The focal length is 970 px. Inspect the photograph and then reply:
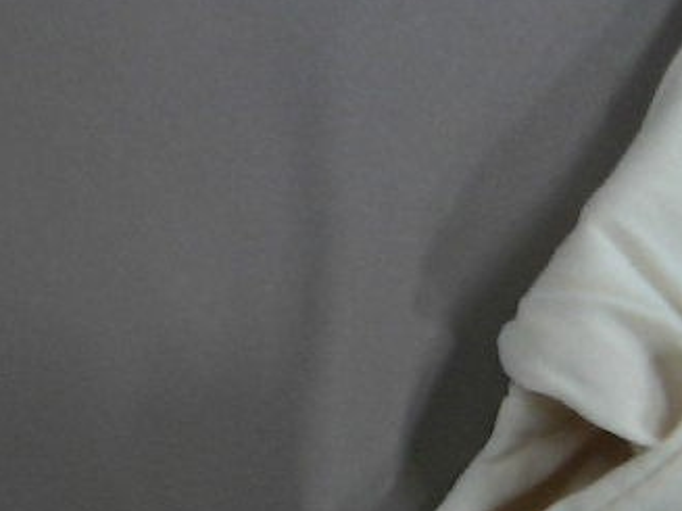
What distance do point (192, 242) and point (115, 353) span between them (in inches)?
0.85

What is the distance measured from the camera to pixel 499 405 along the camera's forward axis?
0.17 m

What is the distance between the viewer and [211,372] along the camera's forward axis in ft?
0.51

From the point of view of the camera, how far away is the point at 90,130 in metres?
0.15

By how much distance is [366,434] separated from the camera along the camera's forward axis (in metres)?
0.16

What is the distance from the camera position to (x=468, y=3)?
0.17 m

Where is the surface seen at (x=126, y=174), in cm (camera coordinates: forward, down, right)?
(15.2, -1.3, -3.4)

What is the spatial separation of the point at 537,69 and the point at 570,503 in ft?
0.24

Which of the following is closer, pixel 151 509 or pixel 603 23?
pixel 151 509

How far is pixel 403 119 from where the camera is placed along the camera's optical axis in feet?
0.54

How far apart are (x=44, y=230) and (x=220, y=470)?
4.8 cm

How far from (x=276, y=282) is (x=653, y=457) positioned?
0.214ft

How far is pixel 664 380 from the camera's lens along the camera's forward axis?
0.527 ft

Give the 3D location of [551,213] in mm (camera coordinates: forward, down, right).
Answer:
(174, -7, 36)

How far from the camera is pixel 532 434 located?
166 millimetres

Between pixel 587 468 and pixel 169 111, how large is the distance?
0.09 meters

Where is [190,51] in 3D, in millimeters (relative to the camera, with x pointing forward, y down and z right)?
(155, -33, -24)

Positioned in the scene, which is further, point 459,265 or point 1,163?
point 459,265

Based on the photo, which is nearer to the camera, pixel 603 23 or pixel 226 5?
pixel 226 5

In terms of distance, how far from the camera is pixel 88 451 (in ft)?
0.49

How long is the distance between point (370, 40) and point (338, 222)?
31mm
